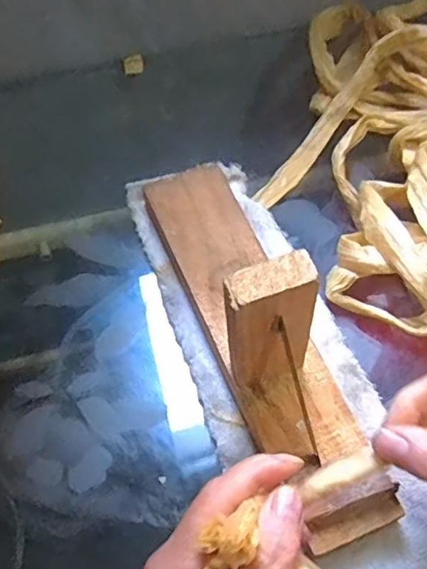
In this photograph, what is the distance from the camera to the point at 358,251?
15.27 inches

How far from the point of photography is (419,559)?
307 mm

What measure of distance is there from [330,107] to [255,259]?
0.165 m

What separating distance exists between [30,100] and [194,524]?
1.444 ft

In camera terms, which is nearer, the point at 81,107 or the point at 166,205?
the point at 166,205

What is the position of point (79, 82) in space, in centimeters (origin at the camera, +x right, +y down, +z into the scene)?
(-11.9, -17.8, 55.1)

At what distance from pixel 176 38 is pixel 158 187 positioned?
182mm

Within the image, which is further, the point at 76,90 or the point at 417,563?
the point at 76,90

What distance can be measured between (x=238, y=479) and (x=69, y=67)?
0.422 meters

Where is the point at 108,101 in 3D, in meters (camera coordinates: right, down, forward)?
(-0.097, -0.168, 0.570)

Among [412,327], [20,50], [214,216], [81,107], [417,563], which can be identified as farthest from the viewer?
[81,107]

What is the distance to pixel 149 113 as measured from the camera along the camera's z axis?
59.3 centimetres

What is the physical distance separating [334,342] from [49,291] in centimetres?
20.3

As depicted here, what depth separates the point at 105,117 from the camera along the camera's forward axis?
58.1cm

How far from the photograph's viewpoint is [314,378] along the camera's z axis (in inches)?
13.60

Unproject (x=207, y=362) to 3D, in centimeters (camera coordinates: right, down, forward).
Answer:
(-0.4, 5.2, 37.2)

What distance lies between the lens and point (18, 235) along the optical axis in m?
0.555

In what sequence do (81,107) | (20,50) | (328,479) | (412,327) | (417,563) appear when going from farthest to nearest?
1. (81,107)
2. (20,50)
3. (412,327)
4. (417,563)
5. (328,479)

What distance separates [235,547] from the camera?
214 millimetres

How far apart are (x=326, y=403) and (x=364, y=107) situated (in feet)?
0.909

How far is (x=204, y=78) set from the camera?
580mm

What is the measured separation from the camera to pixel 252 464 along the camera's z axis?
25.2 cm

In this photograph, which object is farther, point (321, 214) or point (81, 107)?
point (81, 107)
